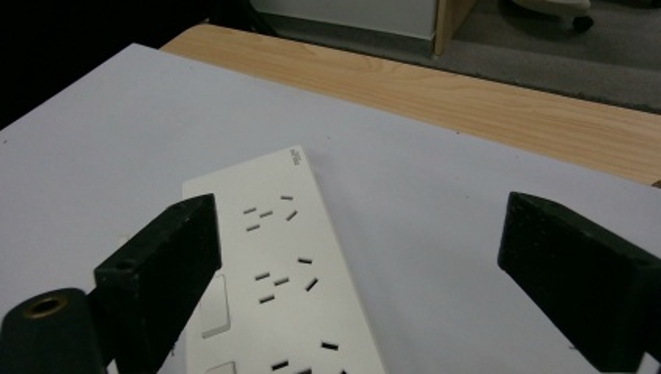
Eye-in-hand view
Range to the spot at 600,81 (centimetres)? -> 112.2
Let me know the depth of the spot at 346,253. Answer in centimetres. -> 20.3
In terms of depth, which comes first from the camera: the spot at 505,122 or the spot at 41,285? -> spot at 41,285
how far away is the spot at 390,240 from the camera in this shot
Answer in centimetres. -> 20.4
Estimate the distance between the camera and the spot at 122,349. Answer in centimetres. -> 6.1
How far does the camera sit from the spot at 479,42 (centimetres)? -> 135.0
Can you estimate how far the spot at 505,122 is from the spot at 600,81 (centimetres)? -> 117.5
